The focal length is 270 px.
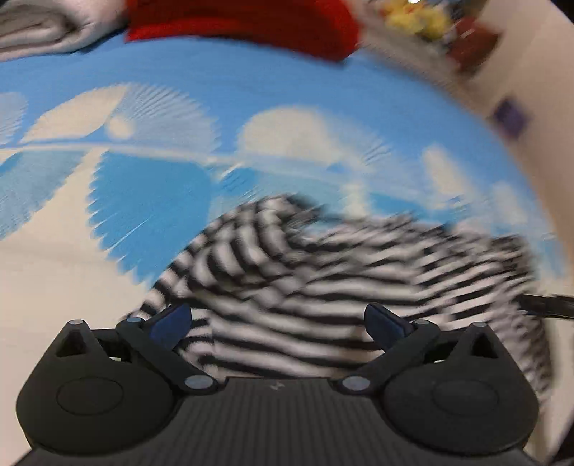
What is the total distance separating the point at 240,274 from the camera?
189 millimetres

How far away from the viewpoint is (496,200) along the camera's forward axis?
0.46m

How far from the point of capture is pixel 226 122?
30.7cm

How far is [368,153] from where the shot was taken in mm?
361

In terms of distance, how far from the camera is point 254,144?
11.70 inches

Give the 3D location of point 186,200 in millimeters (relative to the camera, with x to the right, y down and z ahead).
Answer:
(-85, -35, 229)

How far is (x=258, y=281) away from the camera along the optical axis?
189 mm

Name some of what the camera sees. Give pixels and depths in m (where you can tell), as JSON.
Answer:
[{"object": "purple box", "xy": [509, 114]}, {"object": "folded red knit", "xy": [250, 21], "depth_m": 0.443}, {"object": "black-and-white striped garment", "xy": [323, 272], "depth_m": 0.211}, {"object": "blue-and-white fan-patterned bedspread", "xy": [250, 89], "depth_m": 0.371}]

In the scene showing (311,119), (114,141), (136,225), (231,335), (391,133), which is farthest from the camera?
(391,133)

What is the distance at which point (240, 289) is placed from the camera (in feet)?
0.60

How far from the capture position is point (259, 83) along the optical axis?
0.39m

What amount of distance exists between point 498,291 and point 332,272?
0.25 meters

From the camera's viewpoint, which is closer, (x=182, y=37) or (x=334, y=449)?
(x=334, y=449)

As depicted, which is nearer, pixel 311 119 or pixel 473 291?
pixel 473 291

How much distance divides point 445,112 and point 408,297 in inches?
30.84

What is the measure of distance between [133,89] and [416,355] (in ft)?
1.42

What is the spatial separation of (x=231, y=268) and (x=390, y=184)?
251 mm

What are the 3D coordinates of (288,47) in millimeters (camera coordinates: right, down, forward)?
(20, -461, 518)
